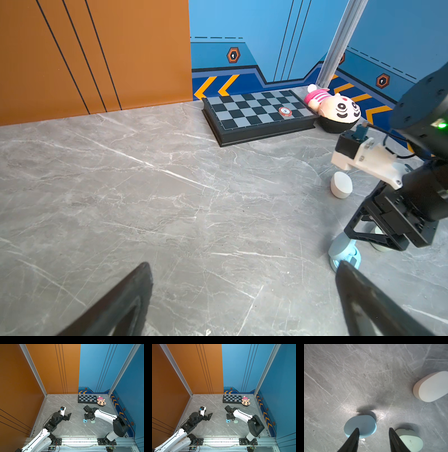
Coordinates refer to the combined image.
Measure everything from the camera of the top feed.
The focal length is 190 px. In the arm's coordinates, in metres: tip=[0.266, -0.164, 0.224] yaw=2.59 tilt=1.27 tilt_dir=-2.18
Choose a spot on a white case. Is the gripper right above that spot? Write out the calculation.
White case: pixel (342, 185)
Spot straight below the gripper: (215, 333)
Gap right in the picture ~ 0.249 m
Gap up in the picture ~ 0.231 m
Picture right, in the arm's axes = (cos(yaw), sin(yaw)) = (cos(2.59), sin(2.59)) = (-0.852, 0.524)
Picture up, in the arm's axes = (-sin(yaw), cos(yaw)) = (-0.524, -0.852)
Move = gap right * picture right + gap up * picture up = 0.249 * (-0.852, 0.524) + 0.231 * (-0.524, -0.852) = (-0.333, -0.066) m
New position = tip + move = (0.266, -0.164) + (-0.333, -0.066) = (-0.067, -0.230) m
Distance to move = sqrt((-0.333)**2 + (-0.066)**2) = 0.339 m
Lined up (within 0.02 m)? 0.339 >= 0.02, so no
